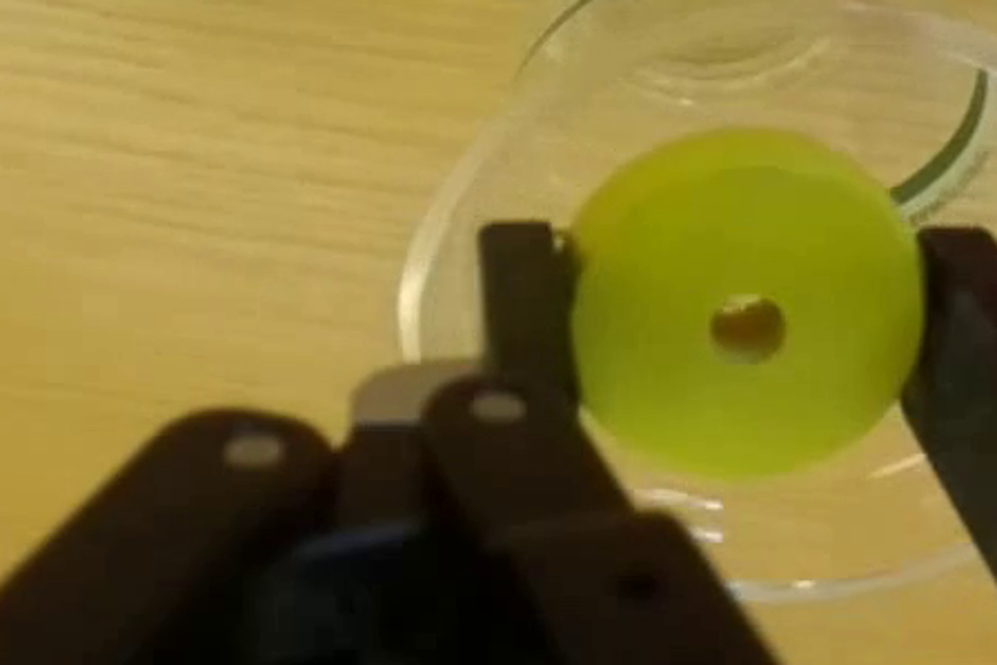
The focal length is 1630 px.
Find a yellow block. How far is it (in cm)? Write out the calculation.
Position in the image: (748, 221)
Edge pixels: (743, 127), (750, 479)
Size in the image = √((750 - 743)² + (479 - 127)²) = 352 px
True size ≈ 3.7 cm
Distance from the camera = focal length × true size / size in the image = 1630 × 3.7 / 352 = 17.1 cm
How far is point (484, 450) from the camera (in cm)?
12.0
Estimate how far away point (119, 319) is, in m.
0.35
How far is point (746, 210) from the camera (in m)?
0.16
